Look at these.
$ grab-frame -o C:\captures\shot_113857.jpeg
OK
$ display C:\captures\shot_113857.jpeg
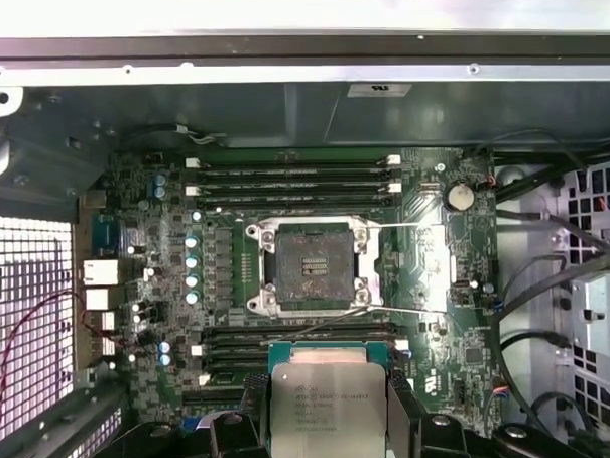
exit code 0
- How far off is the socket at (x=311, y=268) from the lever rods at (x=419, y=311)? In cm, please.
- Just about 9.0 cm.
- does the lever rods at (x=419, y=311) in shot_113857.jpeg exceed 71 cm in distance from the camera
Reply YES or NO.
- NO.
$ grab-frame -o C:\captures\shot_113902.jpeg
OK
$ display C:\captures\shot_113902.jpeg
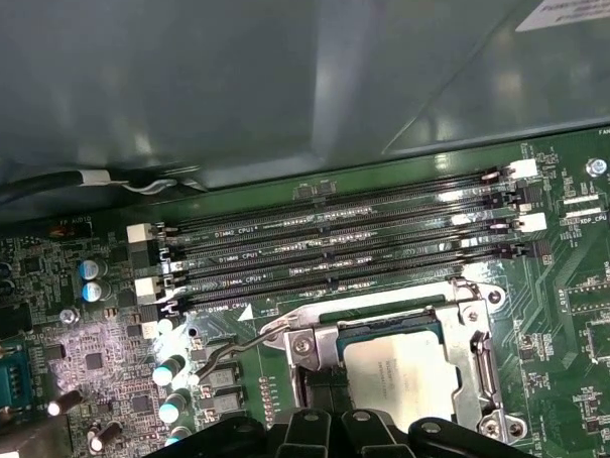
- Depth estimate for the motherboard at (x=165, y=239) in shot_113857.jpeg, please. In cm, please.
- Somewhere near 30.2 cm.
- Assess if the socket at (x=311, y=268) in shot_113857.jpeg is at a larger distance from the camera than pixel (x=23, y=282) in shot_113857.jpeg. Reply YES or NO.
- YES.
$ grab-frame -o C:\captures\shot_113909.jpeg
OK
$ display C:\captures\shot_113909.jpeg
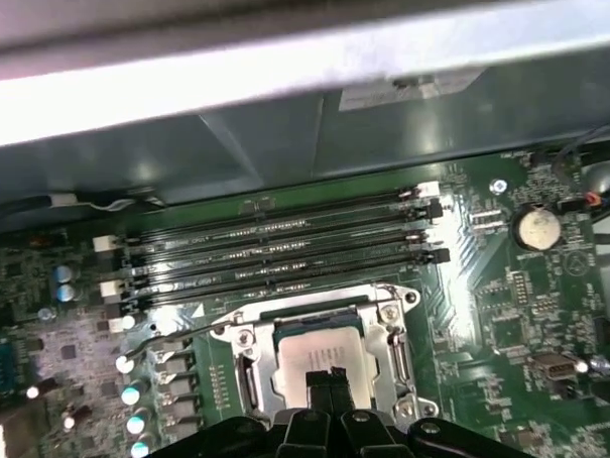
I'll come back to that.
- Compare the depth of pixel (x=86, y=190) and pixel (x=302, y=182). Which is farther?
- pixel (x=302, y=182)
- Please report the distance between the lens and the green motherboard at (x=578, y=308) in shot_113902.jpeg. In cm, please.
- That's 16.7 cm.
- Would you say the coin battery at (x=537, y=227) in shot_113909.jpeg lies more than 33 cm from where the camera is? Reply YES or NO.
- NO.
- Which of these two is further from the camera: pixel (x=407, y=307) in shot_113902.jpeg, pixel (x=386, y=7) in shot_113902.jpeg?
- Pixel (x=407, y=307) in shot_113902.jpeg lies farther out.
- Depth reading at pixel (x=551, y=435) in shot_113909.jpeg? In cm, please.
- Roughly 19.5 cm.
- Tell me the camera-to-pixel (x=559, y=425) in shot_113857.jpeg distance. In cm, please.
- It's about 32.4 cm away.
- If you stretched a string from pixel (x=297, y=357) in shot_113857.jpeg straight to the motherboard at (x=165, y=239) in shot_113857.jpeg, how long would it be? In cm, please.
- Approximately 18.7 cm.
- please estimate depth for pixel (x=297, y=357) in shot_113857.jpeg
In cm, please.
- About 15.0 cm.
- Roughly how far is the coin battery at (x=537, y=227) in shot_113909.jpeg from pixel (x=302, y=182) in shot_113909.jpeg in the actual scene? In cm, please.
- Roughly 11.4 cm in a straight line.
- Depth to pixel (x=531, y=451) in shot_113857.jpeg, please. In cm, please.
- The depth is 9.8 cm.
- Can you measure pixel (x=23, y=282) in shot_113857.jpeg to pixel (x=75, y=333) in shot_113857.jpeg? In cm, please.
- Roughly 6.5 cm.
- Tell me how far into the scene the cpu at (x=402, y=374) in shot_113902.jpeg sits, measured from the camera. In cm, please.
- It's roughly 15.8 cm from the lens.
